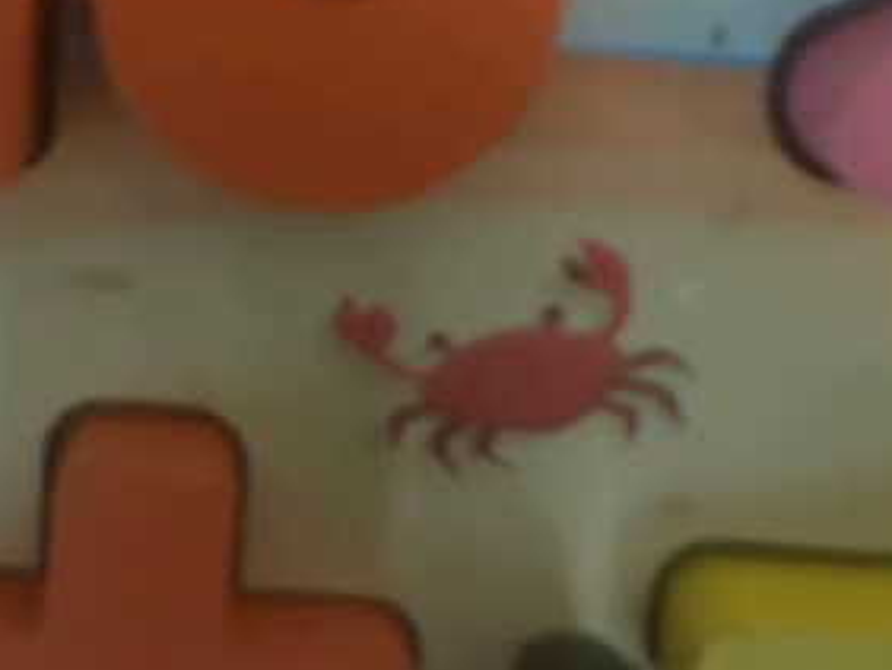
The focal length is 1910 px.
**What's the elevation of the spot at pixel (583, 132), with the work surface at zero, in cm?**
0.0 centimetres

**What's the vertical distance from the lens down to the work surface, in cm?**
10.6 centimetres

